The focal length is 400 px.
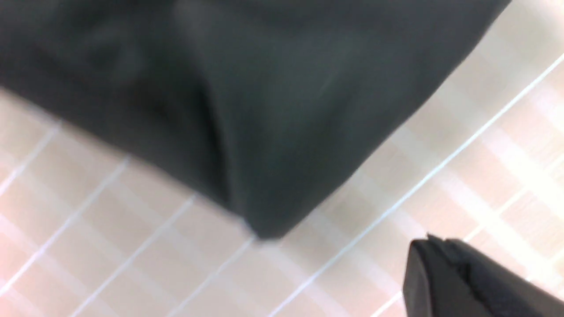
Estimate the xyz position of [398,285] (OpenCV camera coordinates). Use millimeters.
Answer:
(68, 75, 250)

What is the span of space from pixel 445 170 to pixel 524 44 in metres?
0.083

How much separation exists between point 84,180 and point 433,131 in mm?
214

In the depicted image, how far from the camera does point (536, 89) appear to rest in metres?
0.229

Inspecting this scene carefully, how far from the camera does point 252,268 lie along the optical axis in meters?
0.253

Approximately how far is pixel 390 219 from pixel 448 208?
0.114 ft

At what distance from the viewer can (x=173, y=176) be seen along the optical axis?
0.234 metres

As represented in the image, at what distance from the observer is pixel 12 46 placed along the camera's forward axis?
21.0 centimetres

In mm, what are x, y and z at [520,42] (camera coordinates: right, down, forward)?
(130, -70, 226)

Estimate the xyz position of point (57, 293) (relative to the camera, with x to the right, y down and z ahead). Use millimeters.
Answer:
(-153, 84, 264)

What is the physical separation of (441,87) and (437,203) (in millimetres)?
68

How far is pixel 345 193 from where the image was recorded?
0.242m

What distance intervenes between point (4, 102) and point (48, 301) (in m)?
0.131

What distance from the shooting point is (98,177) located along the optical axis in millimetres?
249

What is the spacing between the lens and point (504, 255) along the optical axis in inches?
9.59

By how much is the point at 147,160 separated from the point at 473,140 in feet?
0.622

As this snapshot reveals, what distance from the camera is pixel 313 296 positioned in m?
0.254

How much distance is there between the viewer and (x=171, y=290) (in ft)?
0.846
